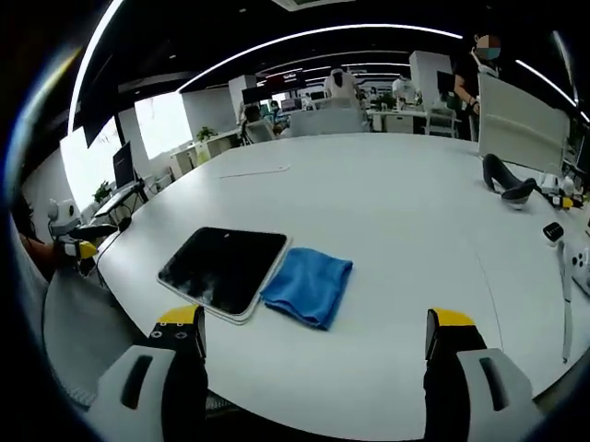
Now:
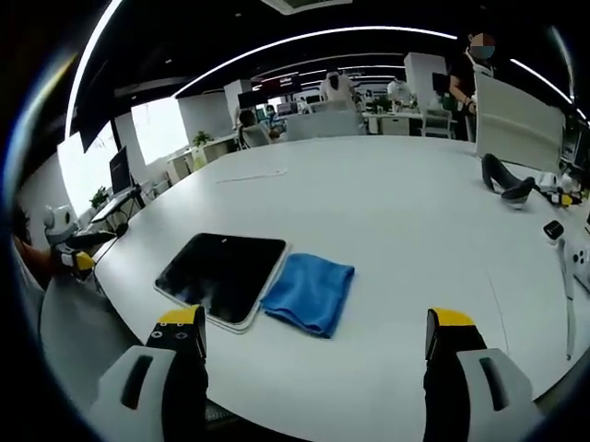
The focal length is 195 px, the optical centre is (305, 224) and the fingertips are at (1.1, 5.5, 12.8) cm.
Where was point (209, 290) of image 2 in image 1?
[211, 283]
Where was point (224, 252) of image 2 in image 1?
[226, 247]
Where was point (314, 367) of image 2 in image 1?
[311, 359]
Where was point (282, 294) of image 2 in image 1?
[282, 286]
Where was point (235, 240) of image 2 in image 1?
[237, 235]
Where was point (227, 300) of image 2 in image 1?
[228, 293]
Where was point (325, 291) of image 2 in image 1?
[323, 284]
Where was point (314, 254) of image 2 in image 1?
[314, 248]
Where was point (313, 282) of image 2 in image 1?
[311, 275]
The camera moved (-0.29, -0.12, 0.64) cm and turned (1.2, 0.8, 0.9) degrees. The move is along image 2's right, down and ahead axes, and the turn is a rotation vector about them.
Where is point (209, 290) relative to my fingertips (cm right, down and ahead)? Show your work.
Same point in image 1: (211, 283)
Lens distortion: too large to triangulate
Depth ≈ 24.3 cm
Right of the camera ≈ -13.7 cm
Down from the camera ≈ 9.6 cm
Offset = (right, down, depth) - fingertips = (-13.7, 9.6, 24.3) - (1.1, 5.5, 12.8) = (-14.8, 4.1, 11.5) cm
Between the fingers? no
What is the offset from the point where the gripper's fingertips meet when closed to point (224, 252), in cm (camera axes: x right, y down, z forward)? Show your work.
Same point in image 1: (226, 247)
Lens distortion: small
With the camera's turn undone = (226, 247) rotated by (-1.2, -0.8, -0.9) degrees = (223, 253)
Shift in x = 223 - 224 = -1 px, too small to triangulate
Depth ≈ 31.3 cm
Right of the camera ≈ -14.0 cm
Down from the camera ≈ 5.0 cm
Offset = (right, down, depth) - fingertips = (-14.0, 5.0, 31.3) - (1.1, 5.5, 12.8) = (-15.1, -0.5, 18.5) cm
Between the fingers? no
